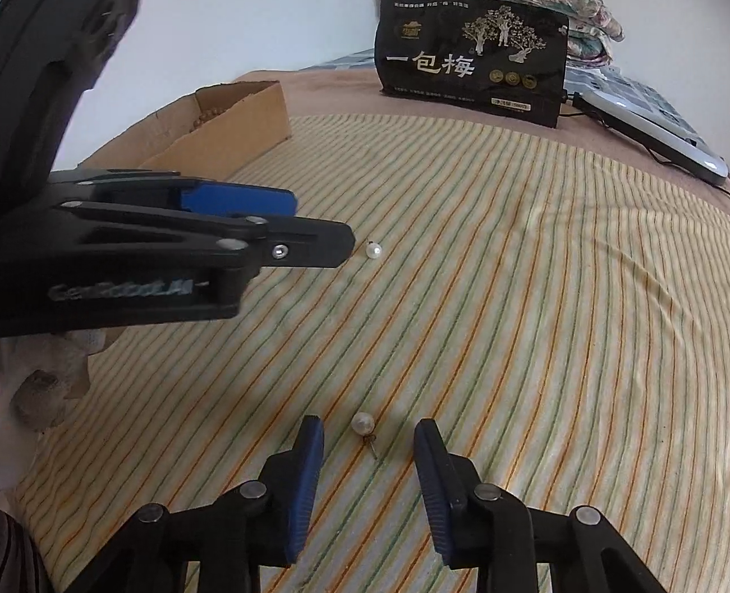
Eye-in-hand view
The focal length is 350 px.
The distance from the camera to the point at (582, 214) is 19.8 cm.
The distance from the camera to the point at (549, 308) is 15.3 cm.
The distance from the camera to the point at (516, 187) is 22.3 cm.
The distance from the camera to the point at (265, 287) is 18.1 cm.
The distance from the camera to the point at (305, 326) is 16.1 cm.
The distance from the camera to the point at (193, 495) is 11.0 cm.
